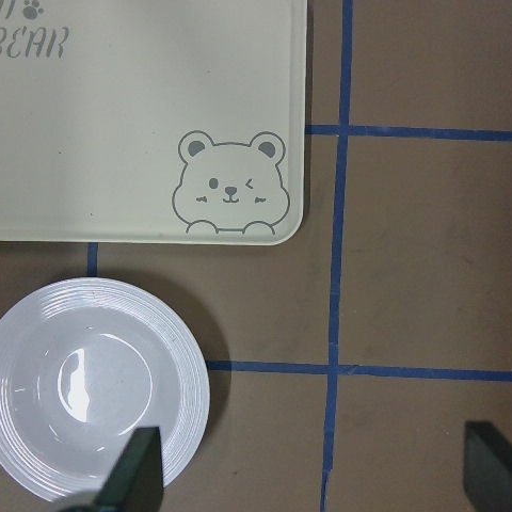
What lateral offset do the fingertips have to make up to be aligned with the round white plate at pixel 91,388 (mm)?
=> Left: 196 millimeters.
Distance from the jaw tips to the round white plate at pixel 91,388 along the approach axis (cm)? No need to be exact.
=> Approx. 33 centimeters.
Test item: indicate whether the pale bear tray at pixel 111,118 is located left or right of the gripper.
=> Left.
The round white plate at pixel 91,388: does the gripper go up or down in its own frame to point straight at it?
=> Down.
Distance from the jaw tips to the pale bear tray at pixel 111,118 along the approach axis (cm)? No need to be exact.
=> Approx. 34 centimeters.
